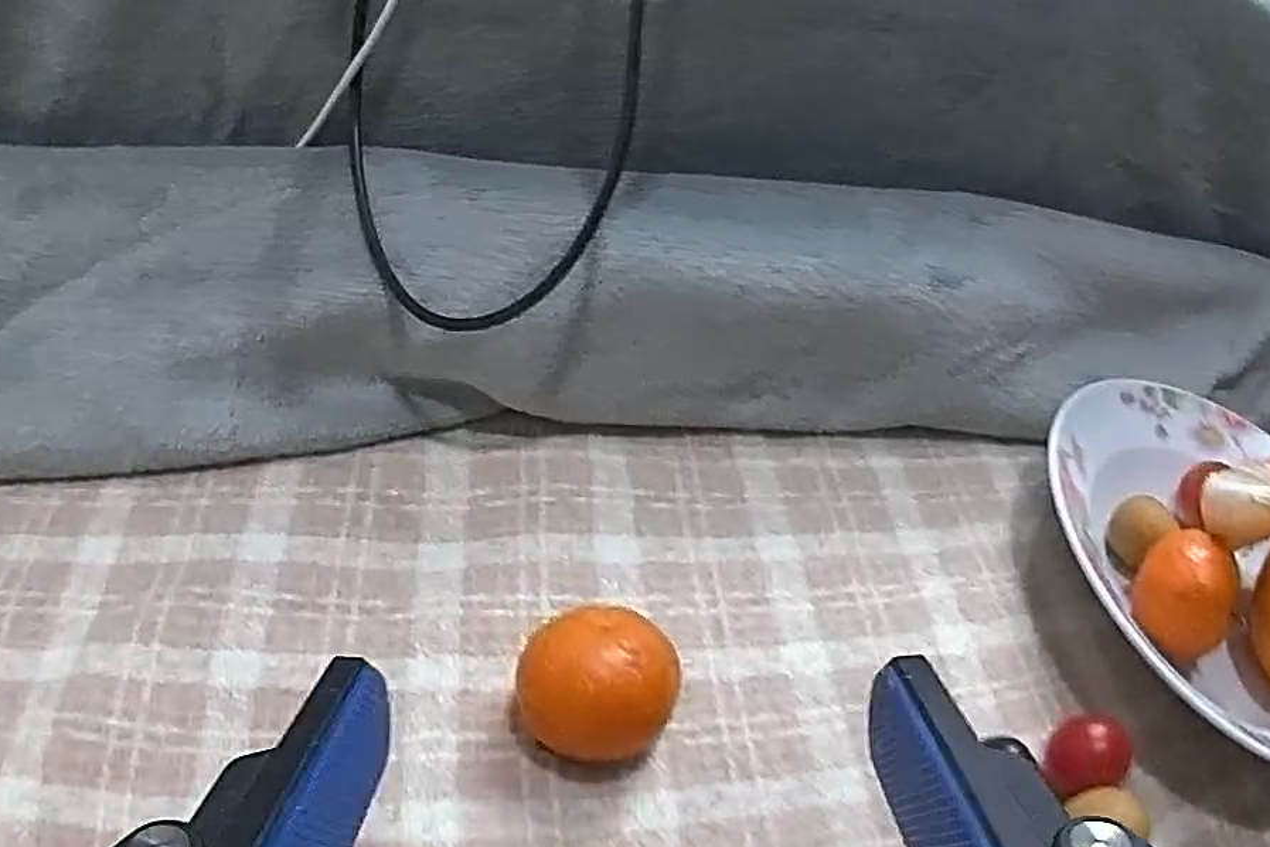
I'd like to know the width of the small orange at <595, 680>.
0.036 m
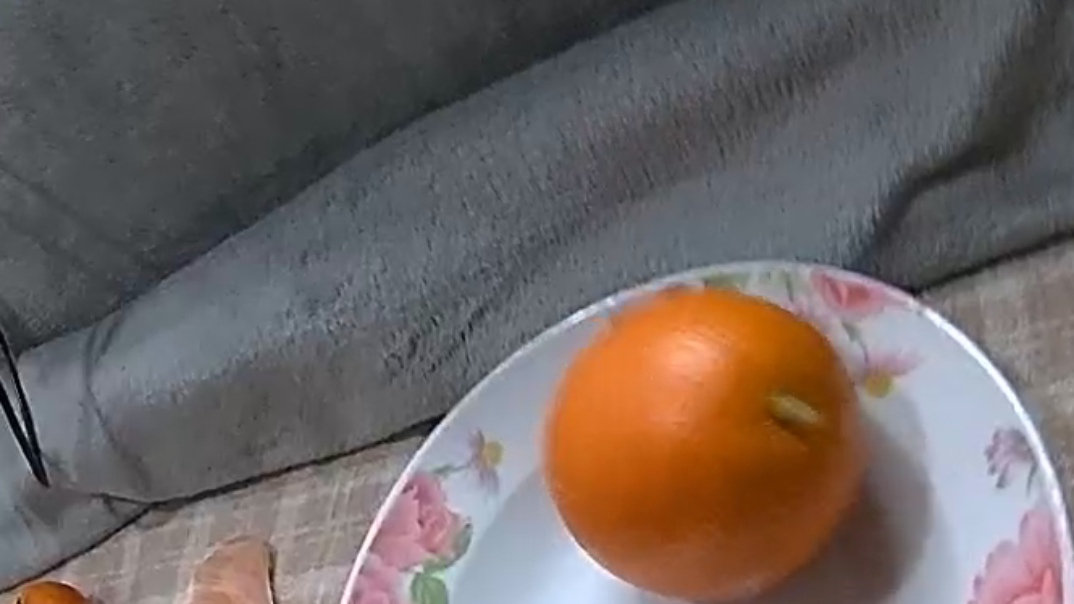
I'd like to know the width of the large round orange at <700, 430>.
0.062 m
